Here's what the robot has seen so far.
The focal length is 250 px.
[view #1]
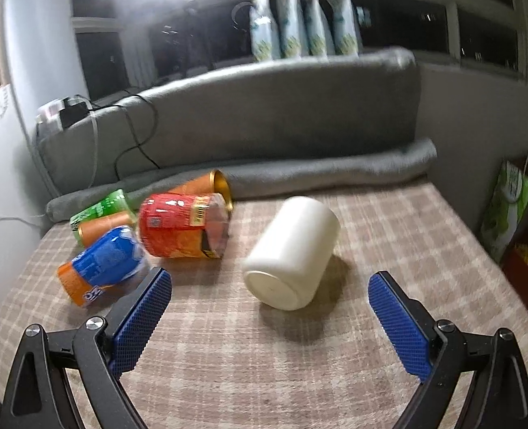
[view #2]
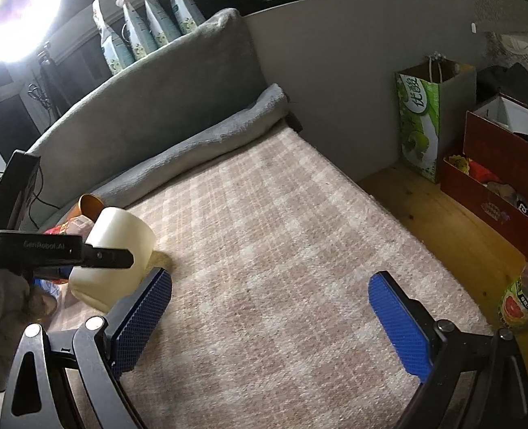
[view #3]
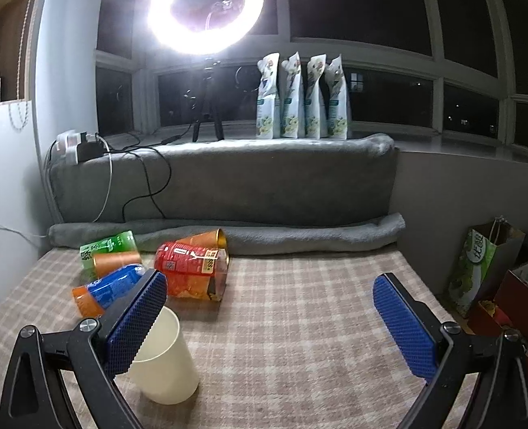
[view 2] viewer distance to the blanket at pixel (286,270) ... 192 mm
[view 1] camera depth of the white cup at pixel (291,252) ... 206 mm
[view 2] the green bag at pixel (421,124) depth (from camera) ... 428 mm
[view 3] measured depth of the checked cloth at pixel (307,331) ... 297 mm
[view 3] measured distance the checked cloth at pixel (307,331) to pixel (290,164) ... 296 mm
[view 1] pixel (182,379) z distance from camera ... 183 mm
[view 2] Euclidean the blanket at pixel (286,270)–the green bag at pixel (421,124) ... 456 mm
